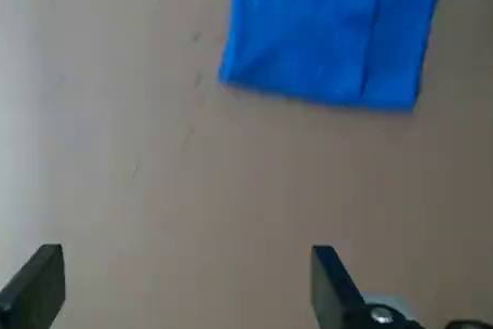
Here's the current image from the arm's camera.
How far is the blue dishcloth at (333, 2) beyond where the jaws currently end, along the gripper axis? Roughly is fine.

20cm

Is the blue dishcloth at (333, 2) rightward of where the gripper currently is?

Yes

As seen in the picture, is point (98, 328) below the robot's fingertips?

Yes

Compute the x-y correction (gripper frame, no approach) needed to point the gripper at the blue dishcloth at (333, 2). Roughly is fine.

Right by 11cm / up by 11cm

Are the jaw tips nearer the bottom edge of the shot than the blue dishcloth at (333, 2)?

Yes

